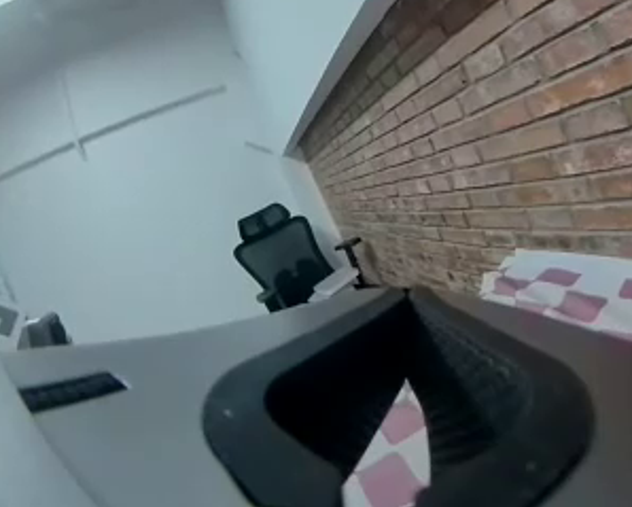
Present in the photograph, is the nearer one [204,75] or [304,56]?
[304,56]

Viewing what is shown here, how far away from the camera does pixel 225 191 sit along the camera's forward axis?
2466mm

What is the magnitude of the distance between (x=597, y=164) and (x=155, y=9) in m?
3.118

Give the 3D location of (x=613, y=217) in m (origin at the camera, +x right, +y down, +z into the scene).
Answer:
(0.494, -0.021, 0.401)

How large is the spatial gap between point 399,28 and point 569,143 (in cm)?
51.2

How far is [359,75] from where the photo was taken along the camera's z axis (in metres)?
0.965

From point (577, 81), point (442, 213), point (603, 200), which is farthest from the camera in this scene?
point (442, 213)

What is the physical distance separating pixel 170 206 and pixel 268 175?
29.81 inches

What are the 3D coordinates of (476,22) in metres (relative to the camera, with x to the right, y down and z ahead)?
(0.280, -0.416, 0.431)

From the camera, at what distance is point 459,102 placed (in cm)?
60.1

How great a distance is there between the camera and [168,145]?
235.6 centimetres

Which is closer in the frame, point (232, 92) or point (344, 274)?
point (344, 274)

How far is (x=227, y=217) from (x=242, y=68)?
1155 millimetres

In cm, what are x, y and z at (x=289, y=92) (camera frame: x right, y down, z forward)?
(-15.1, -70.4, 135.3)

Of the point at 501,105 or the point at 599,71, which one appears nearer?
the point at 599,71

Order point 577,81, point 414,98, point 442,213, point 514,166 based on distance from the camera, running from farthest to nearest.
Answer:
1. point 442,213
2. point 414,98
3. point 514,166
4. point 577,81

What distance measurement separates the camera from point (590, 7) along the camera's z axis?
23.4 centimetres

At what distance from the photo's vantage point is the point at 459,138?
2.204 feet

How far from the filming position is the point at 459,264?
3.340 feet

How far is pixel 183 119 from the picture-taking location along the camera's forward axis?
234.1 cm

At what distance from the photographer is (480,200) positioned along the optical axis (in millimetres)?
728

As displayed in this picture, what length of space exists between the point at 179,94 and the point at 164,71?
236 millimetres

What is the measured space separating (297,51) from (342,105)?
0.301 meters
